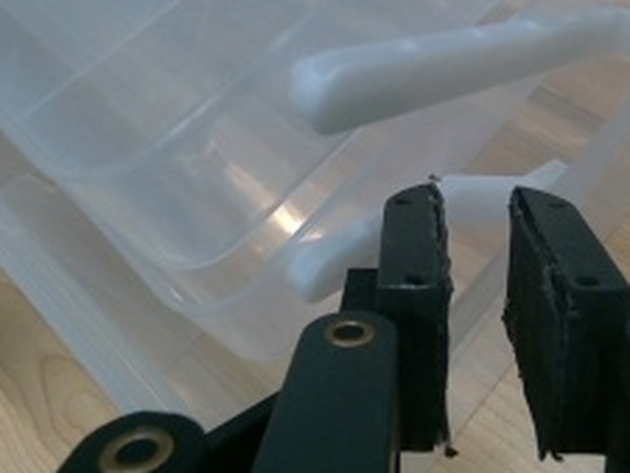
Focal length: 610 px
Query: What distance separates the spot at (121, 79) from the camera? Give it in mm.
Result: About 310 mm.
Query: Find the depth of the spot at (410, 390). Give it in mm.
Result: About 80 mm.
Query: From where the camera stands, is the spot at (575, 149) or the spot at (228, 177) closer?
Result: The spot at (575, 149).
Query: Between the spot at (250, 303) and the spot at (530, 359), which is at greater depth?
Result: The spot at (250, 303).
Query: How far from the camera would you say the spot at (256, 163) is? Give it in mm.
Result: About 268 mm.
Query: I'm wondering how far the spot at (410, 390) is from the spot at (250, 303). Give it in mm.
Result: About 158 mm.
